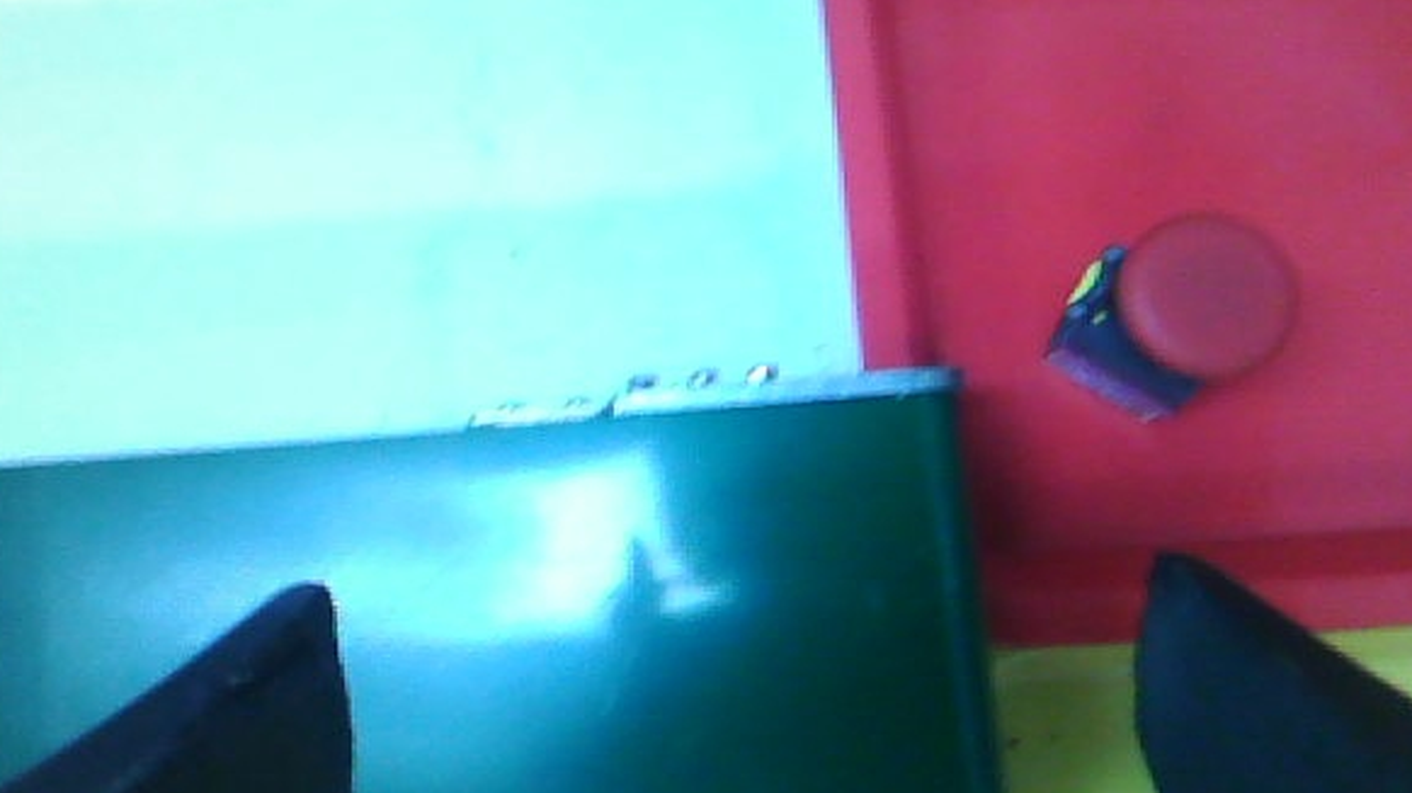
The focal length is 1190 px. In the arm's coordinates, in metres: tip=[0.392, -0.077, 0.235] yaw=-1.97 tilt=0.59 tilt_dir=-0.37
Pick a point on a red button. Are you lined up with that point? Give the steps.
Red button: at (1206, 287)
Spot straight below the gripper: (772, 638)
Gap right in the image ~ 0.096 m
Gap up in the image ~ 0.073 m
Image right, in the arm's axes = (cos(yaw), sin(yaw)) = (cos(-1.97), sin(-1.97)) = (-0.389, -0.921)
Image up, in the arm's axes = (-sin(yaw), cos(yaw)) = (0.921, -0.389)
Move = gap right * image right + gap up * image up = 0.096 * (-0.389, -0.921) + 0.073 * (0.921, -0.389) = (0.030, -0.117) m
New position = tip + move = (0.392, -0.077) + (0.030, -0.117) = (0.422, -0.194) m
Length of the move = sqrt(0.030**2 + (-0.117)**2) = 0.121 m
Lined up (within 0.02 m)? 0.121 >= 0.02, so no
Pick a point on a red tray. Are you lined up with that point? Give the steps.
Red tray: at (1119, 13)
Spot straight below the gripper: (772, 638)
Gap right in the image ~ 0.107 m
Gap up in the image ~ 0.179 m
Image right, in the arm's axes = (cos(yaw), sin(yaw)) = (cos(-1.97), sin(-1.97)) = (-0.389, -0.921)
Image up, in the arm's axes = (-sin(yaw), cos(yaw)) = (0.921, -0.389)
Move = gap right * image right + gap up * image up = 0.107 * (-0.389, -0.921) + 0.179 * (0.921, -0.389) = (0.123, -0.168) m
New position = tip + move = (0.392, -0.077) + (0.123, -0.168) = (0.515, -0.245) m
Length of the move = sqrt(0.123**2 + (-0.168)**2) = 0.208 m
Lined up (within 0.02 m)? 0.208 >= 0.02, so no
